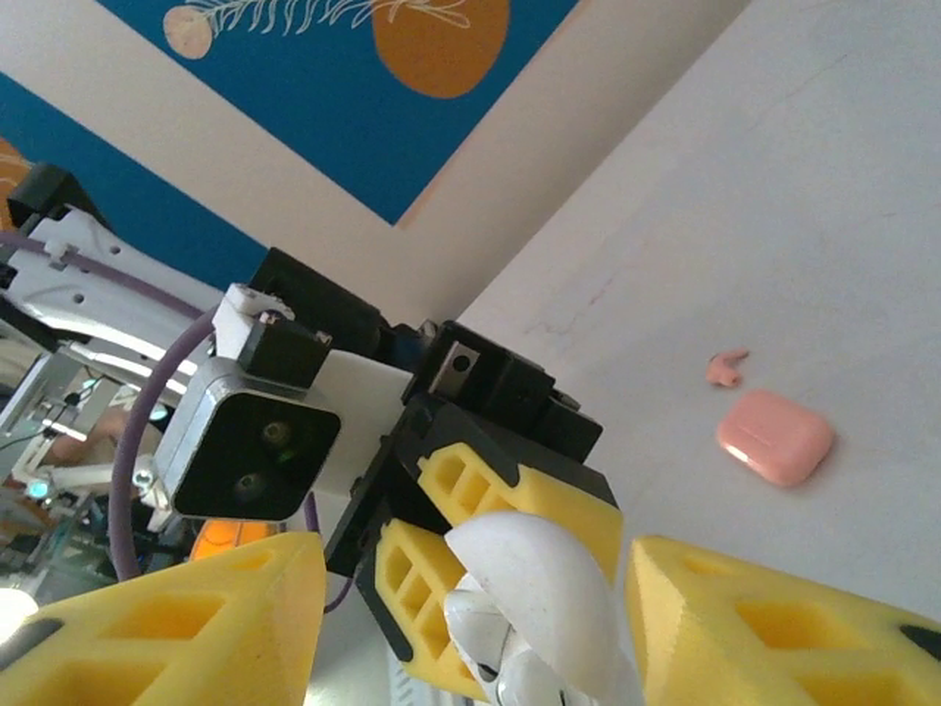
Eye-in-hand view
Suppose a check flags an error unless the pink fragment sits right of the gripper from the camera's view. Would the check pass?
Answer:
yes
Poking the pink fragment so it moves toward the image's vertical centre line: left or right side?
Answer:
right
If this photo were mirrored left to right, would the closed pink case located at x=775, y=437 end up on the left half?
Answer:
yes
